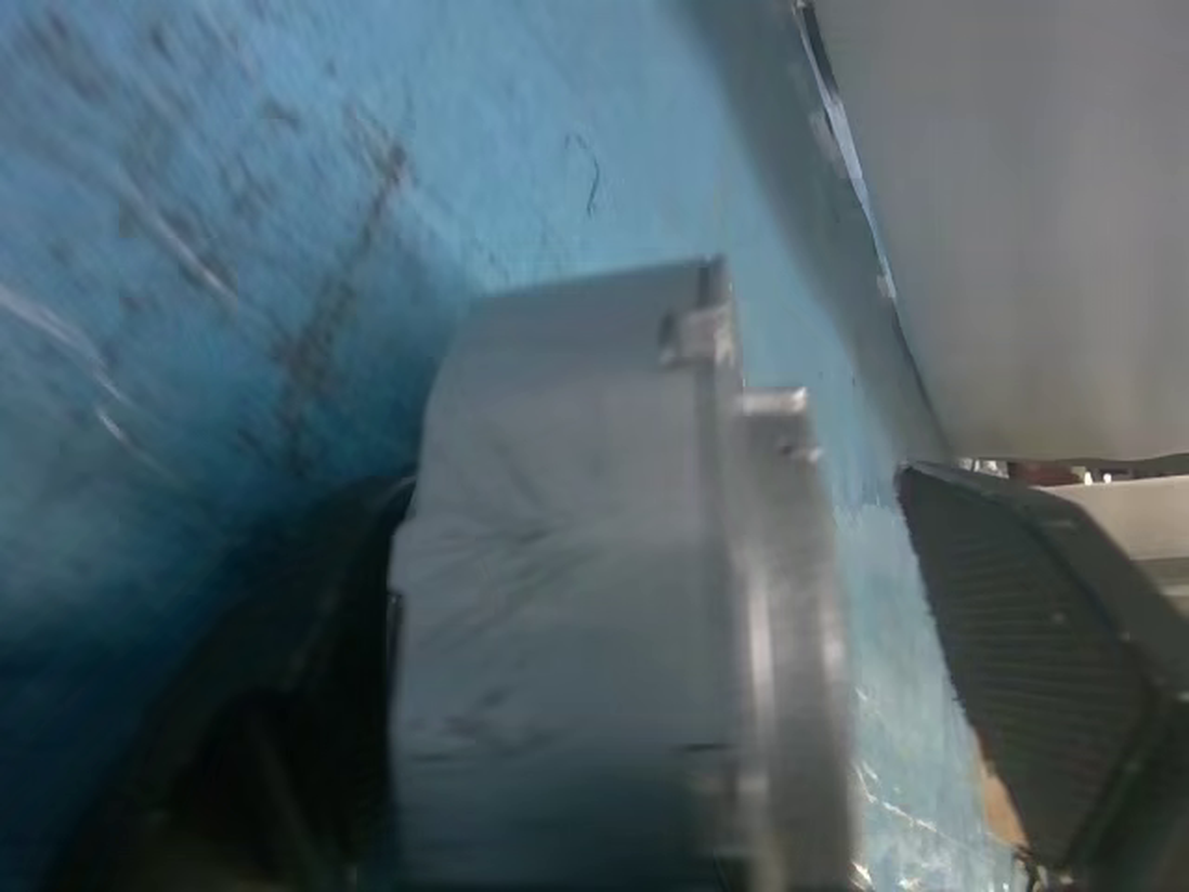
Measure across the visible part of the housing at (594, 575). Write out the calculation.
Real span ≈ 4.3 cm
Edge pixels: (391, 575), (838, 575)
Span in pixels = 838 - 391 = 447 px
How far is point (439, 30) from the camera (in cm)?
12.2
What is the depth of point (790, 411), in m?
0.082
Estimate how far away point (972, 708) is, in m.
0.088
